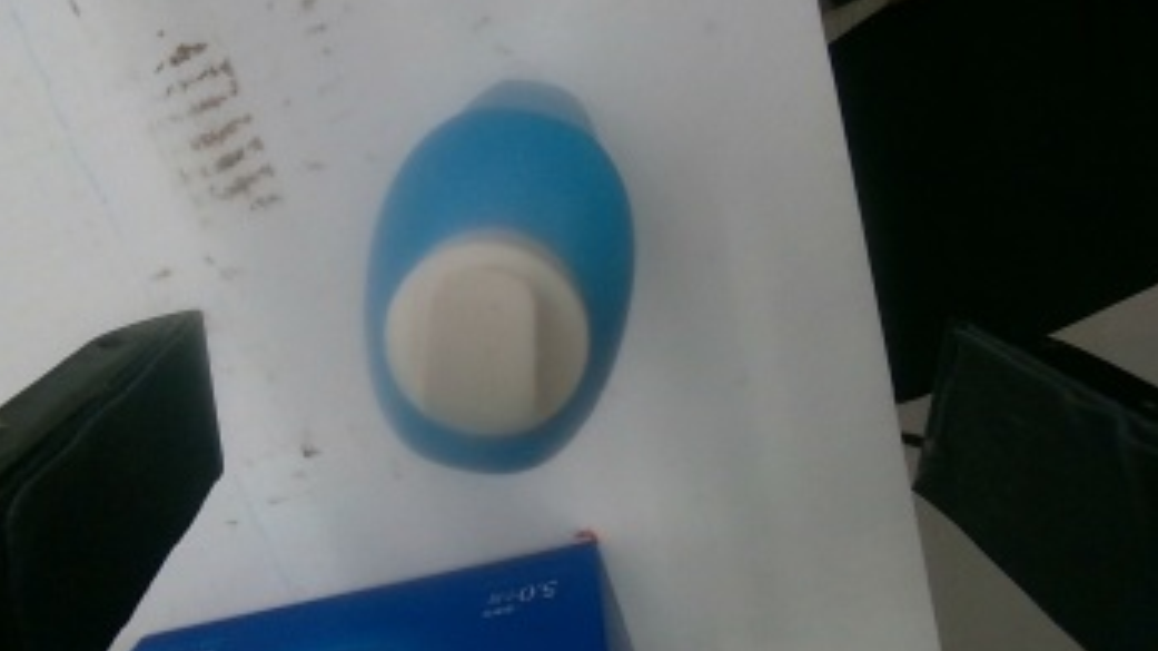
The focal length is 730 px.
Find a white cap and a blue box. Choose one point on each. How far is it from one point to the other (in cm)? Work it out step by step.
White cap: at (488, 325), depth ≈ 10.5 cm
Blue box: at (508, 622), depth ≈ 30.3 cm
Gap in the image plane ≈ 13.7 cm
Depth gap = 30.3 − 10.5 = 19.8 cm
Straight-line distance = √(gap in the image plane² + depth gap²) = √(13.7² + 19.8²) = 24.1 cm
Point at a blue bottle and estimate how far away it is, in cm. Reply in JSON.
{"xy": [502, 242], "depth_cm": 11.3}
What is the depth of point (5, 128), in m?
0.304
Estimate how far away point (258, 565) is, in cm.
35.7
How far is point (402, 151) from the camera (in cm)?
29.5
